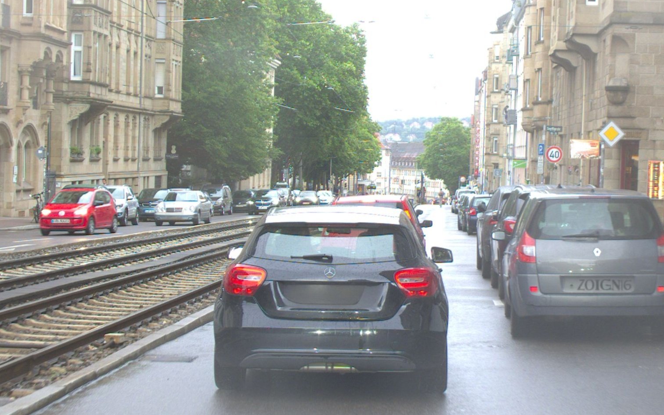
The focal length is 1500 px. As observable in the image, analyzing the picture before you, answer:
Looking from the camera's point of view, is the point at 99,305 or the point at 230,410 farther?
the point at 99,305

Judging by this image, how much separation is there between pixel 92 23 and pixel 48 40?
343 inches

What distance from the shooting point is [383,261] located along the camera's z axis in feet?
35.3

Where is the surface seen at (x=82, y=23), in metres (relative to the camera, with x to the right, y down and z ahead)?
(-11.50, -8.40, 69.35)

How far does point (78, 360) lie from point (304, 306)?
422 centimetres

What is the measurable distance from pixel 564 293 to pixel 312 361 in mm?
5503

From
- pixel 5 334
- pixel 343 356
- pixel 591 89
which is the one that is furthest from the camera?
pixel 591 89

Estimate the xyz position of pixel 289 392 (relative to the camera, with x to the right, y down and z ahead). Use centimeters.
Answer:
(-31, 135, 1104)

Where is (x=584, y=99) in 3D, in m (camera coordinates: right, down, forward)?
(11.38, -4.84, 67.82)

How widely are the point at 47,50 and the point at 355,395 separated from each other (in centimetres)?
5216

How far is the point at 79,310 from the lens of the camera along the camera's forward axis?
20.0m

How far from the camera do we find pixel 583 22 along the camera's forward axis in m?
59.1

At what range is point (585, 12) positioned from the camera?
59.0 meters

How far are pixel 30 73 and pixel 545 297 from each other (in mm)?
48185

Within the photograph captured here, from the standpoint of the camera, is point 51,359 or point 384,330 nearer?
point 384,330

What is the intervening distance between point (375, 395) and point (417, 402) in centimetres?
32

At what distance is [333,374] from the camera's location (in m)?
10.7

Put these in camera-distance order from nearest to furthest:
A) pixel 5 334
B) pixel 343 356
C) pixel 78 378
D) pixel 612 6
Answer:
pixel 343 356 → pixel 78 378 → pixel 5 334 → pixel 612 6

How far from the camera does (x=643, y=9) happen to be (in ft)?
168

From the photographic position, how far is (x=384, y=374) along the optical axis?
10542 mm

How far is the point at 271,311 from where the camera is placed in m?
10.7

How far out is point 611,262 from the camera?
15.3 meters

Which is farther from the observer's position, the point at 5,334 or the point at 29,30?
the point at 29,30
